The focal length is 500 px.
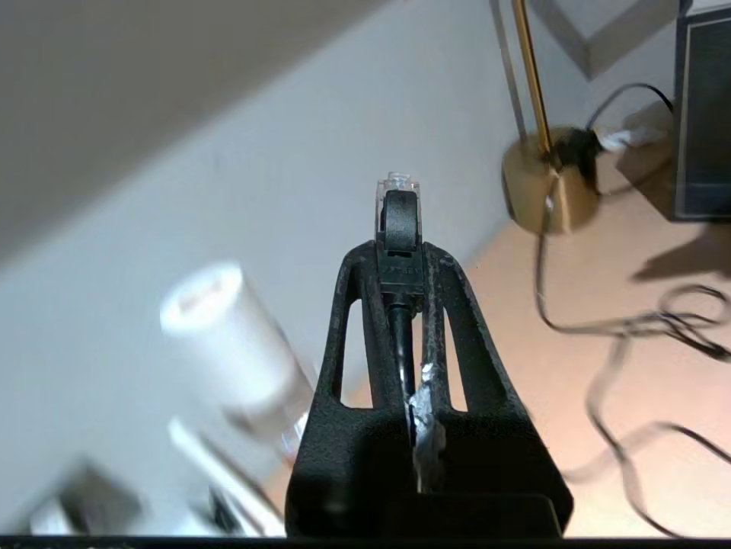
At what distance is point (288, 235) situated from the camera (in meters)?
0.48

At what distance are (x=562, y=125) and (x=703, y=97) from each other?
0.24 metres

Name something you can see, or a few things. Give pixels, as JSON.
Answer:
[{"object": "black cable", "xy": [403, 342]}]

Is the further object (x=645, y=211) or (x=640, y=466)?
(x=645, y=211)

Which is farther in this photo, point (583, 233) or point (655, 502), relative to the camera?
point (583, 233)

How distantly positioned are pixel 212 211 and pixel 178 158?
5.3cm

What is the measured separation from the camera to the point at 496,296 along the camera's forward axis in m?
0.66

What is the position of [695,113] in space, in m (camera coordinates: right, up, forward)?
(0.345, 0.169, 0.516)

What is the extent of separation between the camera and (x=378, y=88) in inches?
20.00

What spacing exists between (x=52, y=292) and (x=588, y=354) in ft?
1.72

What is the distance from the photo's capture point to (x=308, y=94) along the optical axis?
18.02 inches

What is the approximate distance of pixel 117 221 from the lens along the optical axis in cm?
38.1

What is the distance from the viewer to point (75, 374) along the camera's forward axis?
390 mm

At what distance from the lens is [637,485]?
1.406 ft

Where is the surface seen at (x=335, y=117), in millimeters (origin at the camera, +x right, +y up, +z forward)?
(-31, 155, 482)

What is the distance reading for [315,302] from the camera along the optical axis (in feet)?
1.71

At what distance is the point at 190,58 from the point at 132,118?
2.64 inches

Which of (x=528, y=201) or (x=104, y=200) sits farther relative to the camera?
(x=528, y=201)
